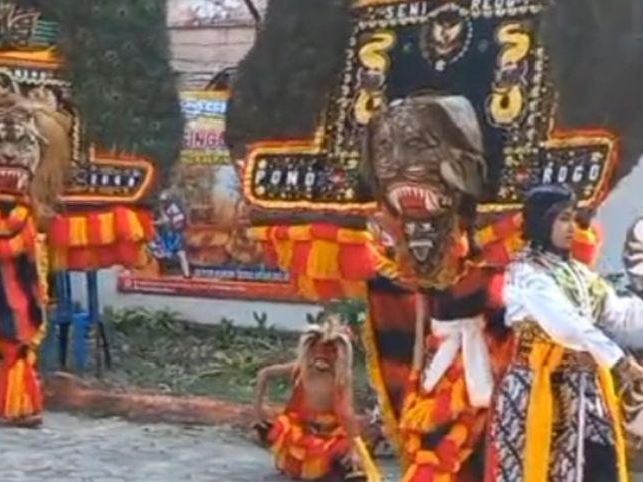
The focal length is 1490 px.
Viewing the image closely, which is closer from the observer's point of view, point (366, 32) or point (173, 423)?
point (366, 32)

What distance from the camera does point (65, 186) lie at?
9.03 meters

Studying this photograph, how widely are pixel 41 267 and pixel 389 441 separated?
264 centimetres

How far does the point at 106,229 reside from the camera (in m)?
9.22

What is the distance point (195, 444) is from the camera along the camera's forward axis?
8371 mm

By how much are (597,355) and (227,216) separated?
302 inches

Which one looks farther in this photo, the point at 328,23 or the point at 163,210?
the point at 163,210

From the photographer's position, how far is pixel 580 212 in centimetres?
520

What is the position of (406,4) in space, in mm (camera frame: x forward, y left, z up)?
(6025, -345, 961)

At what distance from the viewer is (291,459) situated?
23.5 ft

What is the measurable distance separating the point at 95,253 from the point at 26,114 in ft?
3.33

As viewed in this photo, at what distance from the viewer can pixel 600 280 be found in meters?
4.78

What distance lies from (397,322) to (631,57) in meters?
1.41

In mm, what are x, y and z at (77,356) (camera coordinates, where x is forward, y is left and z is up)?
(10687, 1734, -827)

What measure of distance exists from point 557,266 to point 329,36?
192 centimetres

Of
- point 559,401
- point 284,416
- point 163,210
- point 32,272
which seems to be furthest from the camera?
point 163,210

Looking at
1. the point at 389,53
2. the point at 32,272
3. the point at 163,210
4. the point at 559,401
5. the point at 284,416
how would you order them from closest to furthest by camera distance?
the point at 559,401 < the point at 389,53 < the point at 284,416 < the point at 32,272 < the point at 163,210

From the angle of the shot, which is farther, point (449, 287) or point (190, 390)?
point (190, 390)

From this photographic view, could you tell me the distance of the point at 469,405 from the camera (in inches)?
209

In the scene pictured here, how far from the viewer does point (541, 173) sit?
544 centimetres

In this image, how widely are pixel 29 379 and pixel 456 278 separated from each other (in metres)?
4.07

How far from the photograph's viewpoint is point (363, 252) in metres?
6.01

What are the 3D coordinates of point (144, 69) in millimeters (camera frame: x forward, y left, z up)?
(9311, 1102, 1066)
